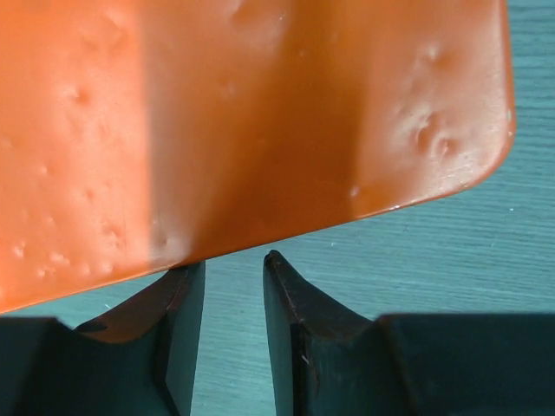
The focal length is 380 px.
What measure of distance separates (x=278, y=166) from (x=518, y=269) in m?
0.140

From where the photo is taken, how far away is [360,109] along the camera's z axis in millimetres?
91

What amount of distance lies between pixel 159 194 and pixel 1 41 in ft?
0.181

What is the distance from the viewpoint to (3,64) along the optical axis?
0.295 ft

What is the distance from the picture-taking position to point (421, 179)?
9.8 centimetres

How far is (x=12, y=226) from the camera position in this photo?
108mm

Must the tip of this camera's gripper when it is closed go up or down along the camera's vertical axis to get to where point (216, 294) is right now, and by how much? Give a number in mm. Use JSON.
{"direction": "down", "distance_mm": 26}

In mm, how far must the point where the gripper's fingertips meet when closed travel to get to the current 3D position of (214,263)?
44

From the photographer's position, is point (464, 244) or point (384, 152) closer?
point (384, 152)

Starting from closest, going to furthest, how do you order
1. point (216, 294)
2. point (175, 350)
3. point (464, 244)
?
point (175, 350), point (464, 244), point (216, 294)

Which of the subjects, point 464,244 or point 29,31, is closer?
point 29,31

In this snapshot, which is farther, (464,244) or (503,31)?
(464,244)

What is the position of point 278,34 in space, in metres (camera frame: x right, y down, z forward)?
(0.000, -0.039, 0.085)

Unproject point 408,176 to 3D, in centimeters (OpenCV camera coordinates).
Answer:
(3.2, -0.8, 9.7)

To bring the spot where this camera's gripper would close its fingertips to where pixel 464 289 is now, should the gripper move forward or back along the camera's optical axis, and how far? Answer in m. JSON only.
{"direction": "forward", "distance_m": 0.037}

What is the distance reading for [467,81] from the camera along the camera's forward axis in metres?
0.090

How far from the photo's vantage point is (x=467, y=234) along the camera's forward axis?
0.172 m

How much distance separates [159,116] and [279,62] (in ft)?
0.107

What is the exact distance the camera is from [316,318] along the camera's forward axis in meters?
0.082

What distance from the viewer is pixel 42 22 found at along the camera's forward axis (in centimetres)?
8.6

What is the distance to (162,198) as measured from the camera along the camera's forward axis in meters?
0.102

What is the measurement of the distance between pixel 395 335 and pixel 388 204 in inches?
2.73

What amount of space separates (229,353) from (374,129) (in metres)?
0.167

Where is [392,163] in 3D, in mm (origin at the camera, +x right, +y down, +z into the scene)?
(28, -11, 96)

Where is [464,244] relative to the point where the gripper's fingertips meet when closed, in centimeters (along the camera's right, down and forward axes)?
(10.1, -0.4, 2.7)

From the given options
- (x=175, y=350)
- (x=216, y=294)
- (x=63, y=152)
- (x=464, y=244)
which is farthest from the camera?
(x=216, y=294)
